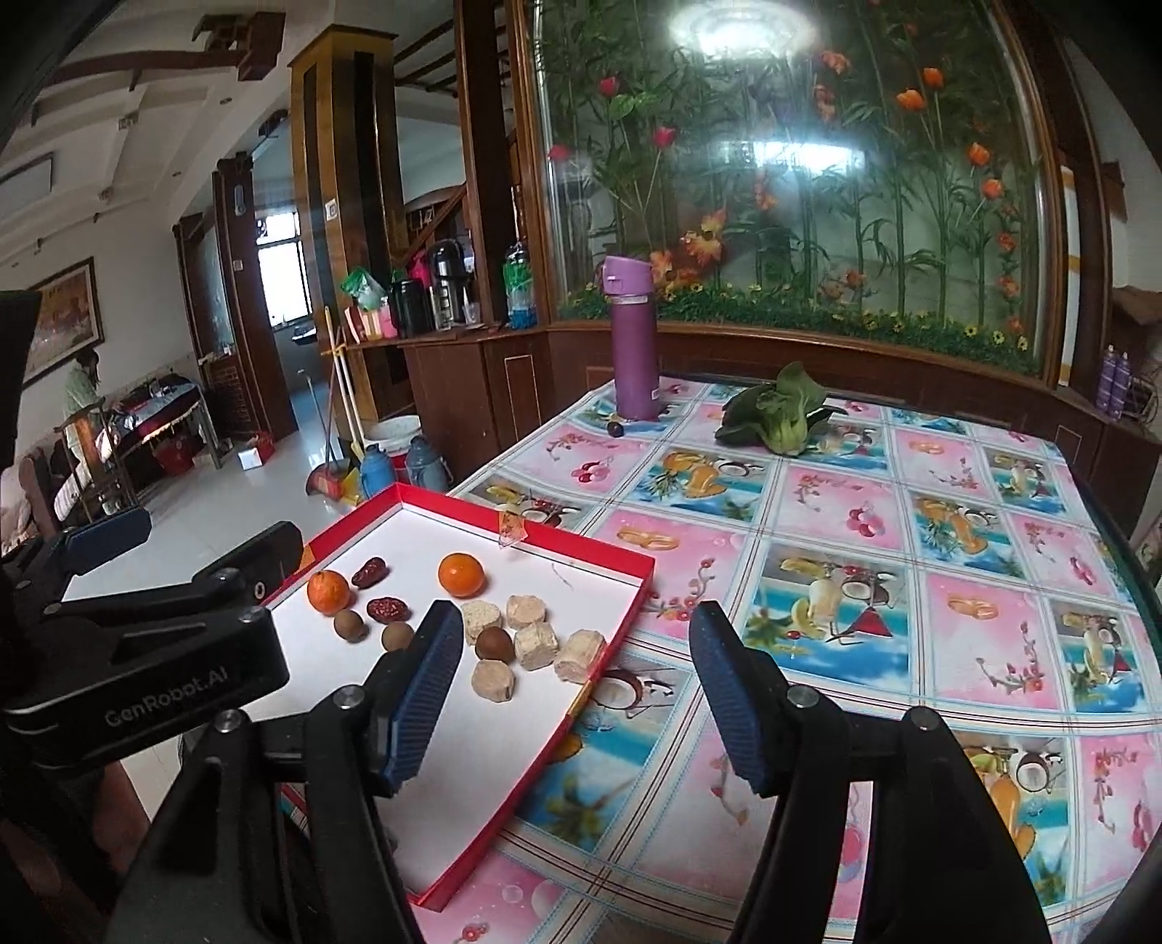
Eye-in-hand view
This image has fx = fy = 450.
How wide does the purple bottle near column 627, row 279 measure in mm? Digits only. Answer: 59
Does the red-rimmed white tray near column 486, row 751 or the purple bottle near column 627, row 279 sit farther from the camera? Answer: purple bottle
